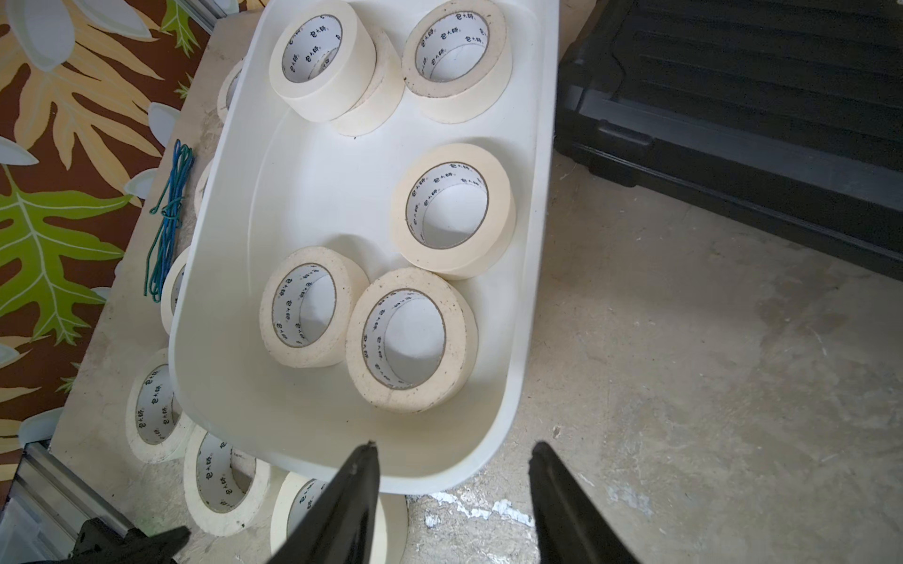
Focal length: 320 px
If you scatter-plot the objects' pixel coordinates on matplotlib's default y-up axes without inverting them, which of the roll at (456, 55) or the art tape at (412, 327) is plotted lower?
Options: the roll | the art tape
the roll
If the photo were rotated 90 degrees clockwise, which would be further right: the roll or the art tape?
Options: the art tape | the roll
the roll
